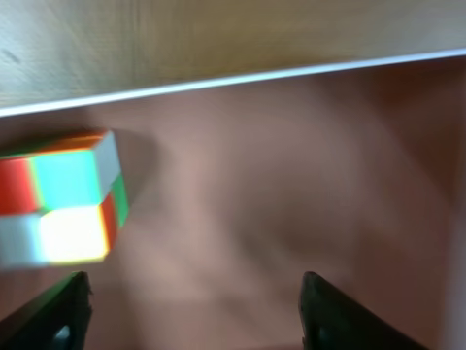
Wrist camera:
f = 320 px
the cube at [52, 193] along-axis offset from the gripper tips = 1.7 inches
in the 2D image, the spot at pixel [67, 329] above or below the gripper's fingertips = below
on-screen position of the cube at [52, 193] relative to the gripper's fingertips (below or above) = above
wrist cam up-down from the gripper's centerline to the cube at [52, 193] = up by 0.3 inches
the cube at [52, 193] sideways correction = left by 2.3 inches
